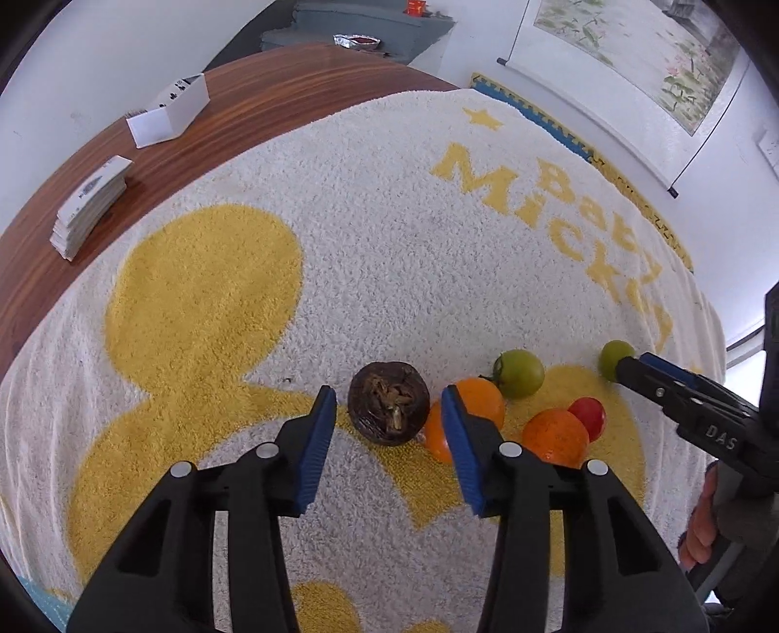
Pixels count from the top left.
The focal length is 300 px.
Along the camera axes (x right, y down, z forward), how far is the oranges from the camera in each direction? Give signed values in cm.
[8.1, 5.5, 12.0]
